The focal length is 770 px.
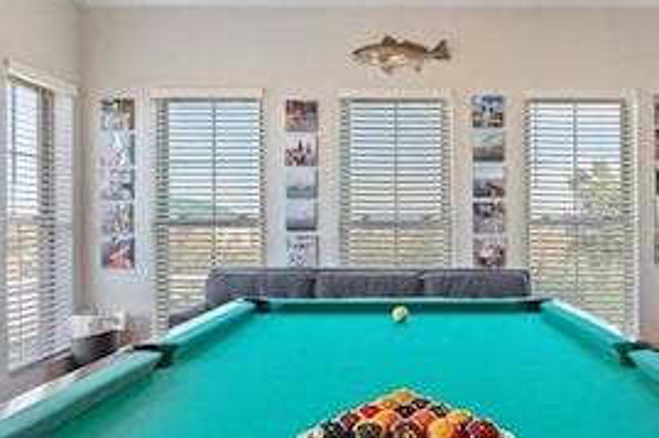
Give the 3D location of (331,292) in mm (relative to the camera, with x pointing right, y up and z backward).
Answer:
(27, -436, -4558)

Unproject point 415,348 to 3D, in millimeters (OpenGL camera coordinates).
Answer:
(270, -401, -2350)

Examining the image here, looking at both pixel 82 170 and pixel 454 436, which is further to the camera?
pixel 82 170

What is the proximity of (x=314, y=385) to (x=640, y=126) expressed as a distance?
4256 mm

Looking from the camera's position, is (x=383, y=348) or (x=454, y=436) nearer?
(x=454, y=436)

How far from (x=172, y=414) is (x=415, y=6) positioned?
173 inches

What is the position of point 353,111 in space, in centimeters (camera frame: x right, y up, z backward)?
(19, 77, -549)

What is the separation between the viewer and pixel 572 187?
537 centimetres

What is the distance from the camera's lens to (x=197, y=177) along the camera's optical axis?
5.57m

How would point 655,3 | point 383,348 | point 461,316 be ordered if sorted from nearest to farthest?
1. point 383,348
2. point 461,316
3. point 655,3

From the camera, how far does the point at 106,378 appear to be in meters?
1.77

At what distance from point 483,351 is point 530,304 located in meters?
1.12

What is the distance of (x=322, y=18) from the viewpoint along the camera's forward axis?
550cm

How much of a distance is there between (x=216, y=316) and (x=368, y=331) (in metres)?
0.57

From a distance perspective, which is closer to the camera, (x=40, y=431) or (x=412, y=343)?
(x=40, y=431)

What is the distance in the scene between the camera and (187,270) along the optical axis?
18.3ft

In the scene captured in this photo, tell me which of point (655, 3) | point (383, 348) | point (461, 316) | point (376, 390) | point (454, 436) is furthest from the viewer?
point (655, 3)

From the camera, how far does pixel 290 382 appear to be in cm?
188

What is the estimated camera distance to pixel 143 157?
18.3ft

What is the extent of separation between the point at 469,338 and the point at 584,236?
3.15 m

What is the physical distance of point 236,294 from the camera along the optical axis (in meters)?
4.60

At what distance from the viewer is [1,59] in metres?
4.45

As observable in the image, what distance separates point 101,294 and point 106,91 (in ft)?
4.76
